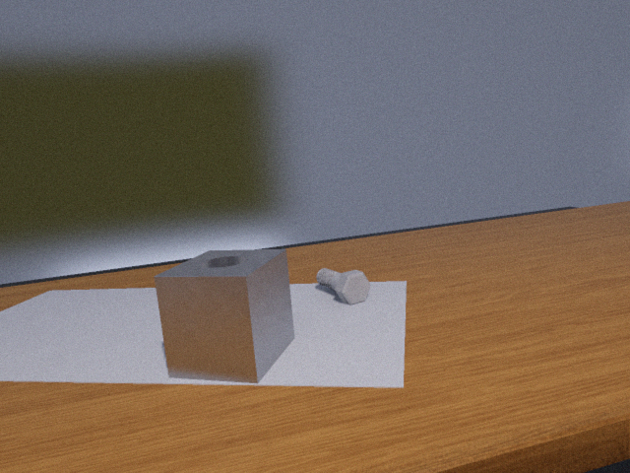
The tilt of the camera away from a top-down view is 79°.
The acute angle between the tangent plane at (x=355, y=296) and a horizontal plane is 89°.
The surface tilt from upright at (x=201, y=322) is 0°.
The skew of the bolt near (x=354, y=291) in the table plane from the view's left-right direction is 60°.
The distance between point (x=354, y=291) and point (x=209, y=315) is 18.7 cm.
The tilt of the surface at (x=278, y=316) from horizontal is 90°.
